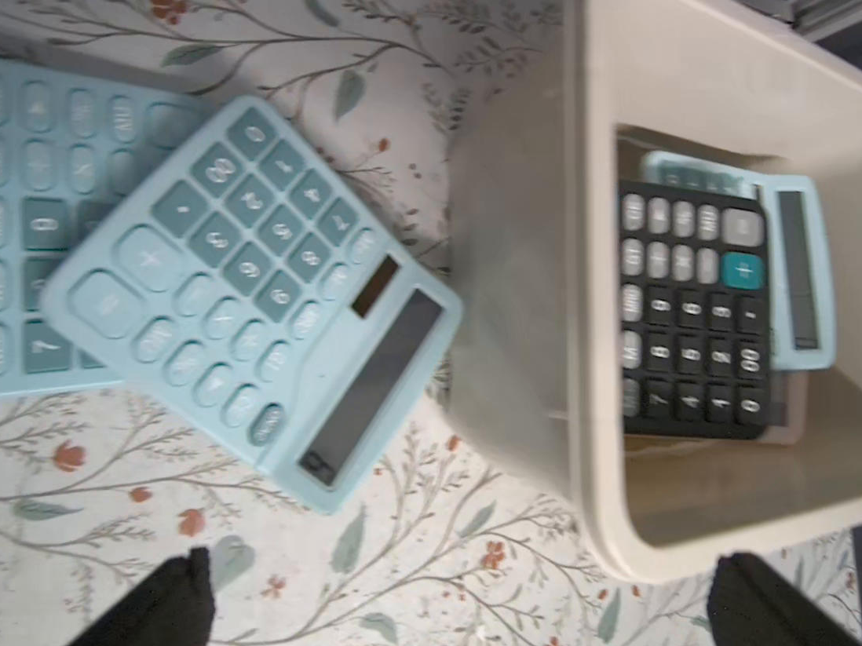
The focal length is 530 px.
Operator: If tape were laid horizontally from the left edge of the picture, which would it reach using less tape, the black calculator at (692, 260) or the light blue calculator at (242, 293)?
Robot: the light blue calculator
Operator: If the black calculator at (692, 260) and the light blue calculator at (242, 293) swapped places, which one would move leftward in the picture, the black calculator at (692, 260) or the light blue calculator at (242, 293)?
Robot: the black calculator
Operator: If the storage box at (666, 61) were shoved to the left across the picture, would it head toward the middle or the edge?
Robot: the middle
